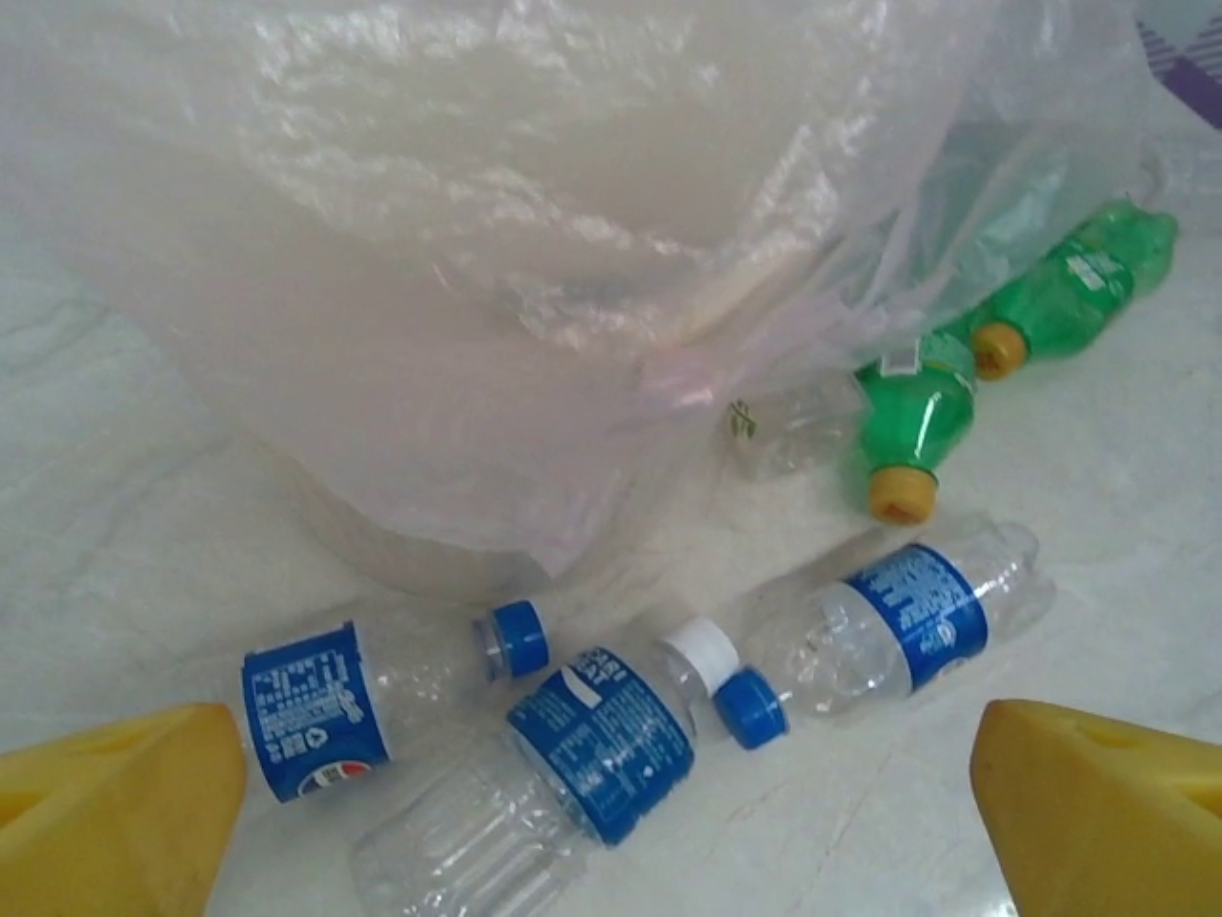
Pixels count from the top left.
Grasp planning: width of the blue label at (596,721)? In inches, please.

2.3 in

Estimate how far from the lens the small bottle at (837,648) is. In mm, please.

304 mm

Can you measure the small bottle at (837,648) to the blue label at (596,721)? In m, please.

0.105 m

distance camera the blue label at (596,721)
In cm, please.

26.8 cm

